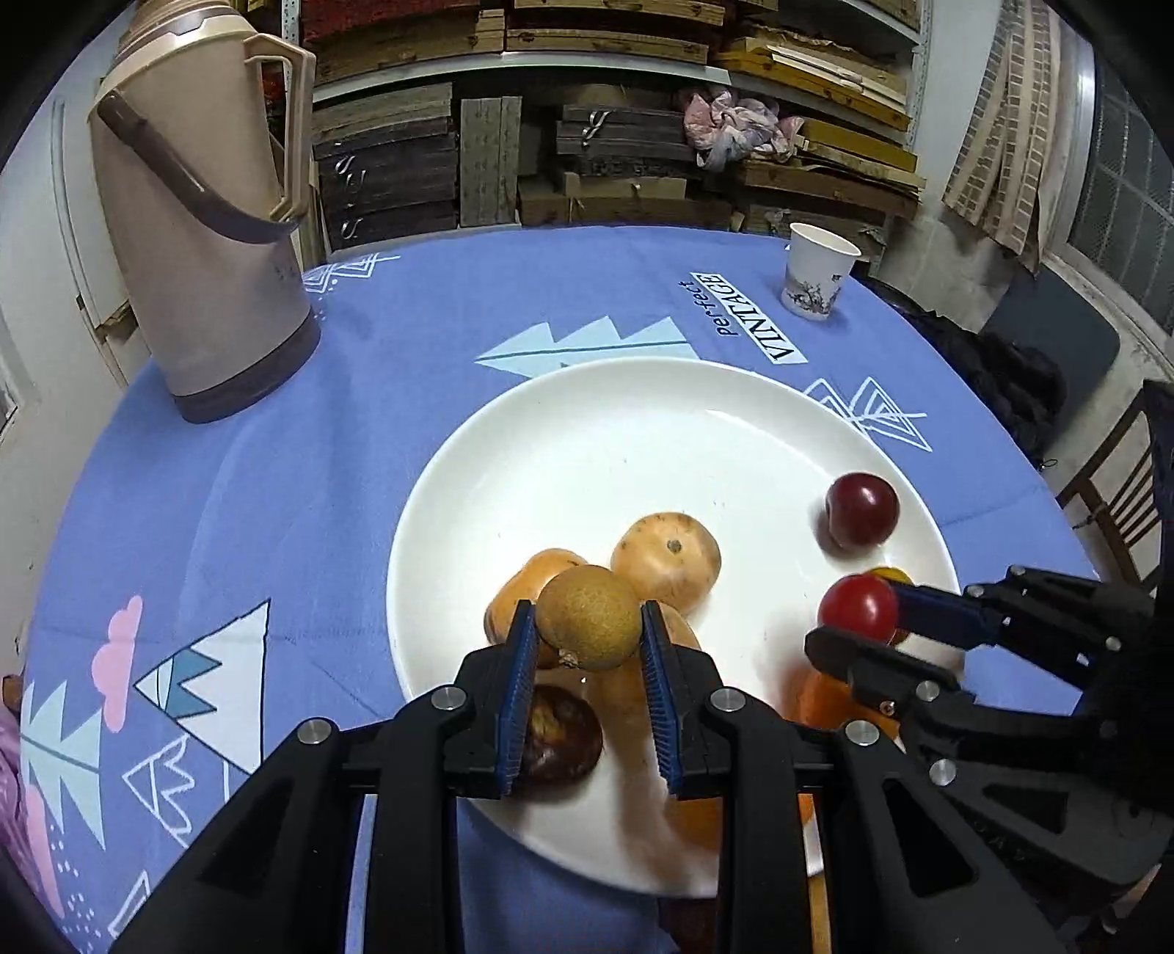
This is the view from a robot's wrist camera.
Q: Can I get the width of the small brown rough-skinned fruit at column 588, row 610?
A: 26 millimeters
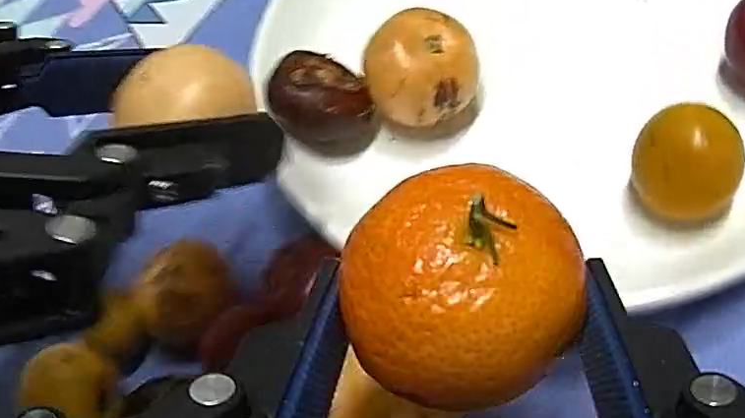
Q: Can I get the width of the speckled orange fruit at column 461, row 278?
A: 41 millimeters
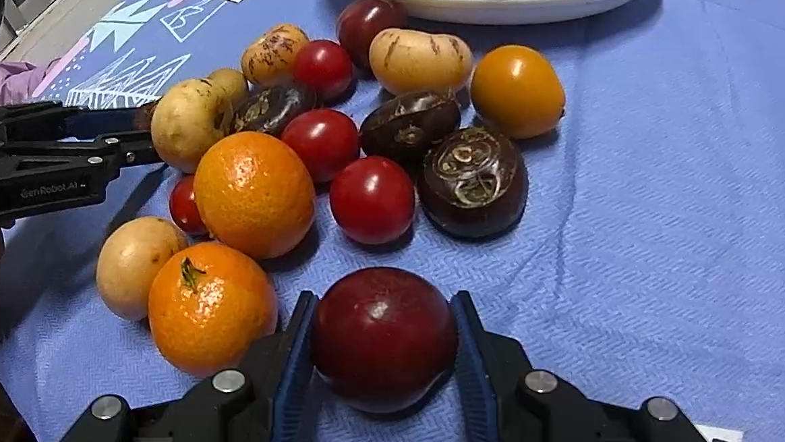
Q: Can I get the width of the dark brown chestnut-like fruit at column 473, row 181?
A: 38 millimeters
